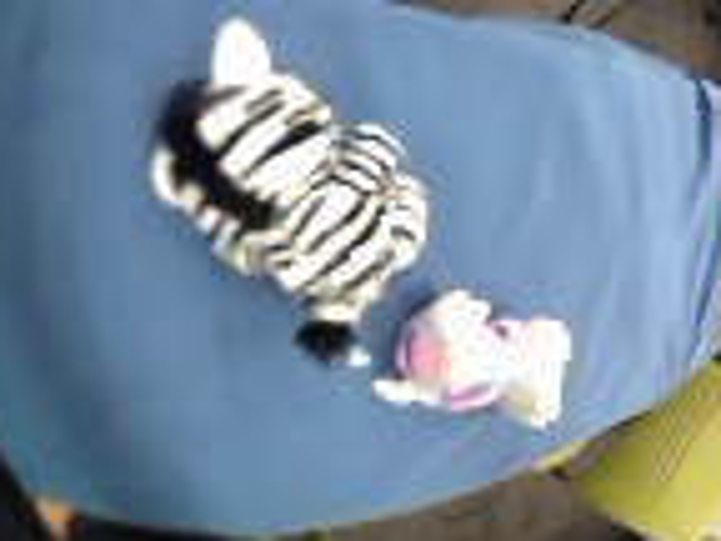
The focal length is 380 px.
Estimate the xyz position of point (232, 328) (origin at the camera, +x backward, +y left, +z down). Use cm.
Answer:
(-25.9, 8.4, 4.0)

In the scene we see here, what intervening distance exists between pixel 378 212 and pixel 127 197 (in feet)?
0.51

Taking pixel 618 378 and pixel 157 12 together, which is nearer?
pixel 157 12

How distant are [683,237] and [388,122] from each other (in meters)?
0.43

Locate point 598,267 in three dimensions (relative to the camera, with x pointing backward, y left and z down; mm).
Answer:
(-347, -240, 11)

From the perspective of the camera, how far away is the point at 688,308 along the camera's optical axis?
17.00 inches

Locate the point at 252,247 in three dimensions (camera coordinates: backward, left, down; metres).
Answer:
(-0.187, 0.052, -0.009)

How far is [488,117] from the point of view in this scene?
0.871 feet

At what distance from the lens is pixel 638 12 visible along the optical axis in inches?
40.18

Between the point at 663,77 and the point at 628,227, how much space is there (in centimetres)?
19.5

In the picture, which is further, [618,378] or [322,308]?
[618,378]

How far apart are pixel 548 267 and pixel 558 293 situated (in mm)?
32

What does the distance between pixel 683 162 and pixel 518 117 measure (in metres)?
0.29

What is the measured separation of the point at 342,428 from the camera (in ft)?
1.01

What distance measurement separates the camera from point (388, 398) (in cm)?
31.1

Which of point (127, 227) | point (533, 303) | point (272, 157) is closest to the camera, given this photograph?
point (272, 157)

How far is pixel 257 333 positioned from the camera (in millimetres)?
265

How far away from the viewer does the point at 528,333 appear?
27.9cm

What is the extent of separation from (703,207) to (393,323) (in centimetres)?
46.9

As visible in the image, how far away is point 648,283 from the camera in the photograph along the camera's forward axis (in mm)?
383

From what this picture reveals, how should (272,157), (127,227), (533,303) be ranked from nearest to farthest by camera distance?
1. (272,157)
2. (127,227)
3. (533,303)

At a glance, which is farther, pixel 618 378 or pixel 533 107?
pixel 618 378

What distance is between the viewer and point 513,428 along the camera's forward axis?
372 millimetres
